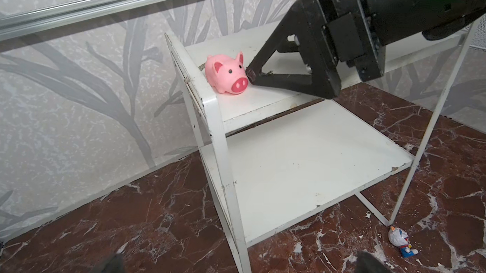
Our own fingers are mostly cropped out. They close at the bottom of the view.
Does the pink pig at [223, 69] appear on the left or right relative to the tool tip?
Left!
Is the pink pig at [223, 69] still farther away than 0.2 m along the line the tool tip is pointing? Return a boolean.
false
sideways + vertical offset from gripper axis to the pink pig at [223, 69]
Left: 0.011 m, then up: 0.042 m
